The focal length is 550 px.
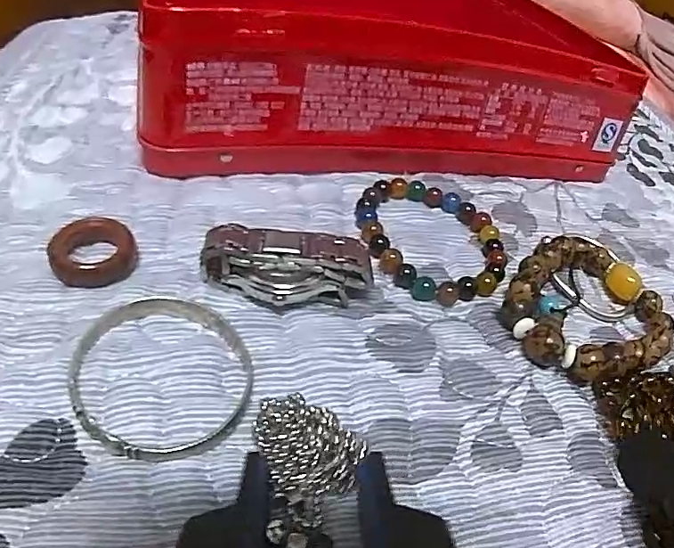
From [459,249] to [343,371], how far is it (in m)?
0.08

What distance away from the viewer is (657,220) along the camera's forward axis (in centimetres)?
26.3

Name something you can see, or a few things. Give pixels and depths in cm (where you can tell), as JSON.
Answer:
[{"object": "brown bead bracelet", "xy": [585, 309]}, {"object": "silver chain necklace", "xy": [304, 445]}, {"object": "brown ring", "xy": [91, 251]}, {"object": "metal watch", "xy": [284, 266], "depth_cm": 16.2}, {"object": "silver bangle", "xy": [161, 377]}, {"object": "open red tin", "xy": [377, 78], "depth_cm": 20.2}]

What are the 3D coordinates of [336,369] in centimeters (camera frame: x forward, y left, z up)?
(14.9, 0.0, -2.6)

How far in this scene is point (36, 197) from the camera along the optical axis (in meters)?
0.18

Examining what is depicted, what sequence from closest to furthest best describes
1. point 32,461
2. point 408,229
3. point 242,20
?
point 32,461 → point 242,20 → point 408,229

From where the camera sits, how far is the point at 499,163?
0.25 meters

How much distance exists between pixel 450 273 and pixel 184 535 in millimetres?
138

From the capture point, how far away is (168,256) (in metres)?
0.17

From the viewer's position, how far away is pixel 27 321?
0.14 meters

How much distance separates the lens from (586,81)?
228 millimetres

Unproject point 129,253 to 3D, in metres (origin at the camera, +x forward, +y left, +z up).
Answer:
(0.163, 0.065, 0.007)

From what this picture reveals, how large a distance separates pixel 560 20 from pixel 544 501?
0.29m

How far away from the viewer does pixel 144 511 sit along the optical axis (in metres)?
0.11

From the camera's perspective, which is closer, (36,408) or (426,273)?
(36,408)

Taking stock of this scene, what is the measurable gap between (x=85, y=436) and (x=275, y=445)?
0.155 feet

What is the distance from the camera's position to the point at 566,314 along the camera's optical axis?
18.8cm

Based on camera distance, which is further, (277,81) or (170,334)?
(277,81)
